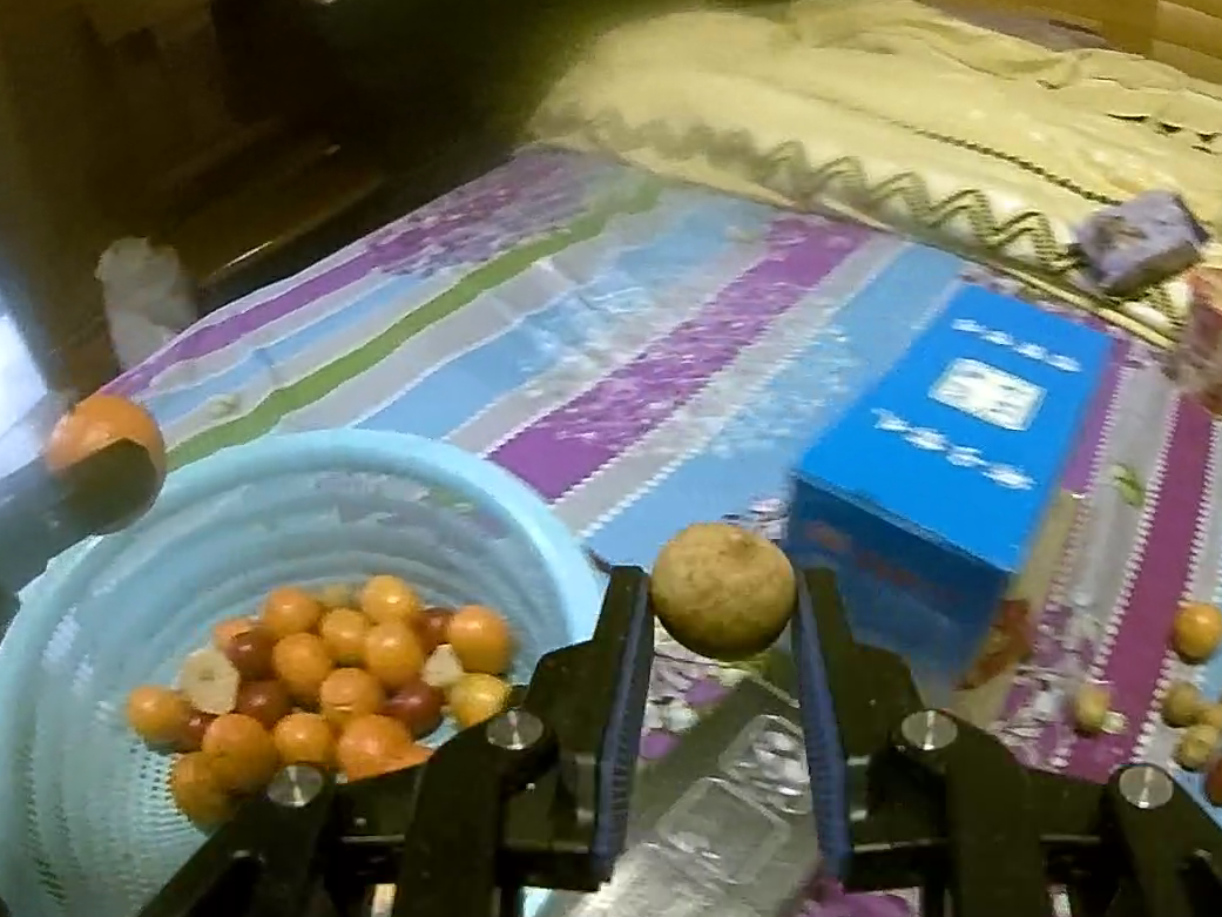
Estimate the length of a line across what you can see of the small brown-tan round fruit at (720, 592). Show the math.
Real size ≈ 2.2 cm
Edge pixels: (692, 650), (752, 531)
Apparent size = √((752 - 692)² + (650 - 531)²) = 133 px
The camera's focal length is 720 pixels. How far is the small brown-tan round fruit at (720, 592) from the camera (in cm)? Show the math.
Depth = focal length · real size / apparent size = 720 · 2.2 / 133 = 11.9 cm
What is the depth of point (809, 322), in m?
0.656
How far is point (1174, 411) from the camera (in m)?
0.557
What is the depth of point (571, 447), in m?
0.529
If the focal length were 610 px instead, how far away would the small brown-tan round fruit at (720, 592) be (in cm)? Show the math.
Depth = focal length · real size / apparent size = 610 · 2.2 / 133 = 10.1 cm
